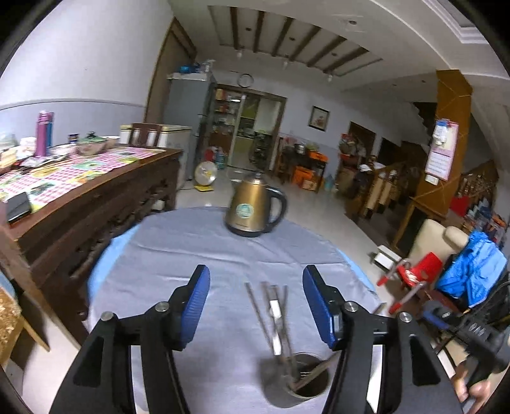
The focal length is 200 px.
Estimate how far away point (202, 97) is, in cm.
251.1
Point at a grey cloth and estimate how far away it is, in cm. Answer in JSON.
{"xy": [218, 367], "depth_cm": 27.8}
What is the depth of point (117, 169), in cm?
49.7
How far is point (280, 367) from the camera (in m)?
0.301
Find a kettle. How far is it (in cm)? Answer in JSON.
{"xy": [247, 217], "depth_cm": 69.5}
